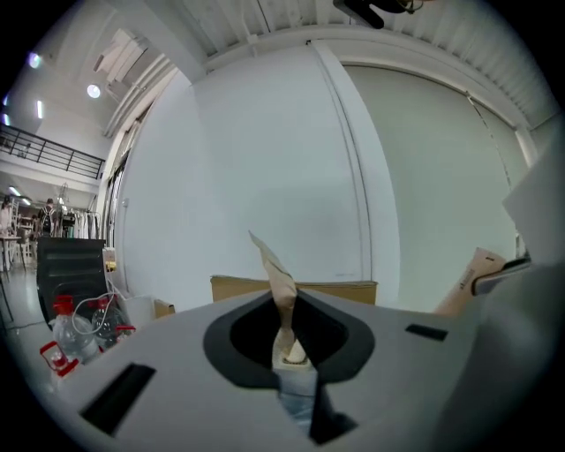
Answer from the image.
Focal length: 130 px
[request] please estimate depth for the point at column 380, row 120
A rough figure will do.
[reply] 57 cm
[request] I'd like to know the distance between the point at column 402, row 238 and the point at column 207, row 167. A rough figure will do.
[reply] 100 cm
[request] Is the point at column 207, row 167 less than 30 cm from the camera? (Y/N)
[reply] N
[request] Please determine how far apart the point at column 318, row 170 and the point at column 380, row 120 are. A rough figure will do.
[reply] 64 cm
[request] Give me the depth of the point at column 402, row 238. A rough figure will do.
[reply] 51 cm
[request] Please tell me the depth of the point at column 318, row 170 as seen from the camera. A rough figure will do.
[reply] 45 cm
